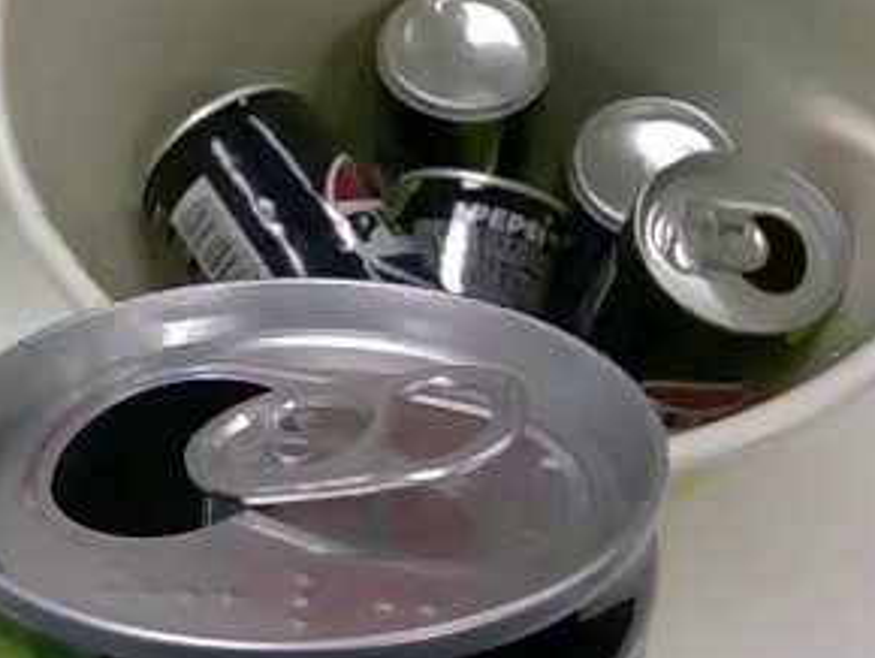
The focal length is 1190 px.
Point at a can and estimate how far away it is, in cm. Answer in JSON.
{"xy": [245, 185], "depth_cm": 29.2}
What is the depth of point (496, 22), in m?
0.352
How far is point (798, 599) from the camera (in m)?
0.398
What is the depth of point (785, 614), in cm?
39.6
